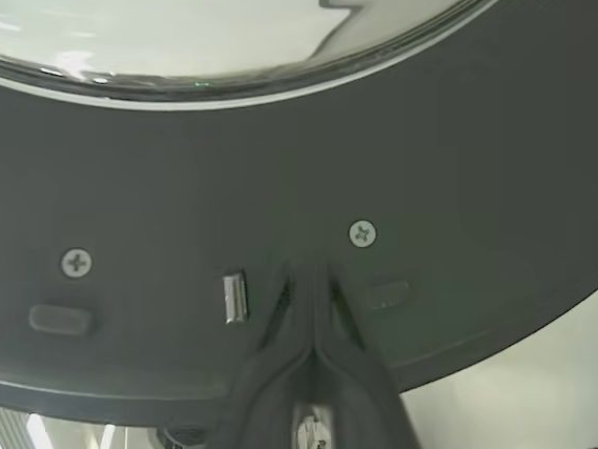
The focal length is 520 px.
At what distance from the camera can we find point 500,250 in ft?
0.463

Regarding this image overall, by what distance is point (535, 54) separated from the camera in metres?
0.144

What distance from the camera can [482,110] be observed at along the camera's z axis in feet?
0.473

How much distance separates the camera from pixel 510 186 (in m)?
0.141

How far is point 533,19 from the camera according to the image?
0.146 m
